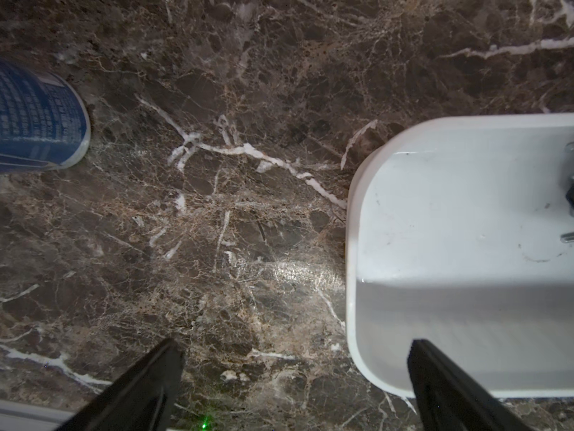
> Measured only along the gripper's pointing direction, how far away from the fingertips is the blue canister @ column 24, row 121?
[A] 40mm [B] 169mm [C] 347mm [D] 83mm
D
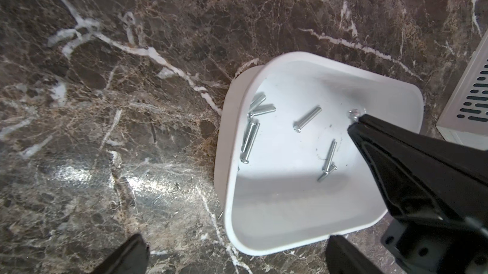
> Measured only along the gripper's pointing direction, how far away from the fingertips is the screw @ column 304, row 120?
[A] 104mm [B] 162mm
B
